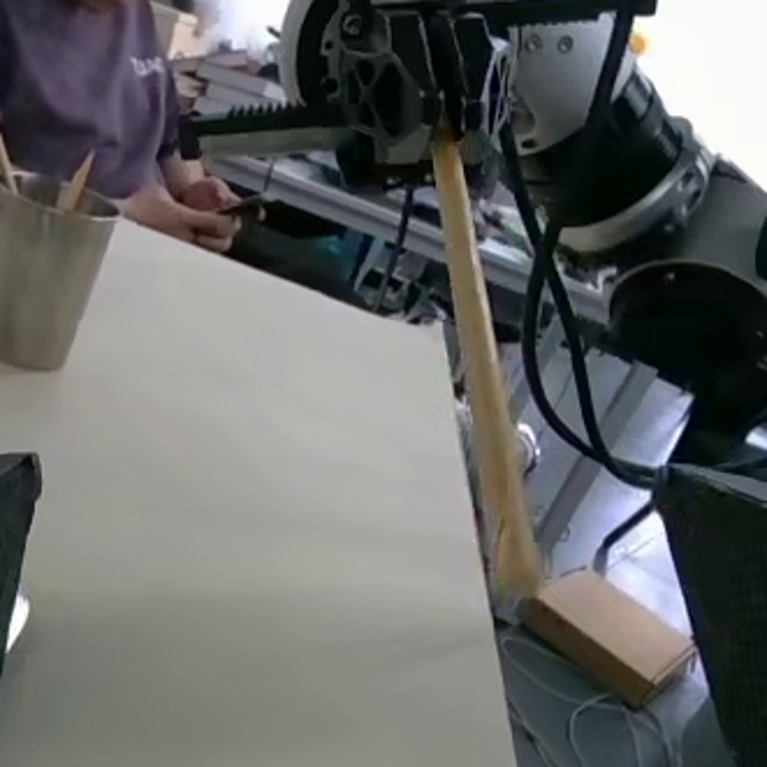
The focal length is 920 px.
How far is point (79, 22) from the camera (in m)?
1.163
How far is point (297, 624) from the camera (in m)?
0.348
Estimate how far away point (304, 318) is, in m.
0.696
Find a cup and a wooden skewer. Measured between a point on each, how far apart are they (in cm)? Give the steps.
Cup: pixel (45, 258), depth ~ 44.0 cm
Wooden skewer: pixel (478, 348), depth ~ 18.2 cm
Gap across the image ~ 16.6 cm
Depth gap = 44.0 - 18.2 = 25.8 cm
Distance = sqrt(gap across the image**2 + depth gap**2) = sqrt(16.6**2 + 25.8**2) = 30.7 cm
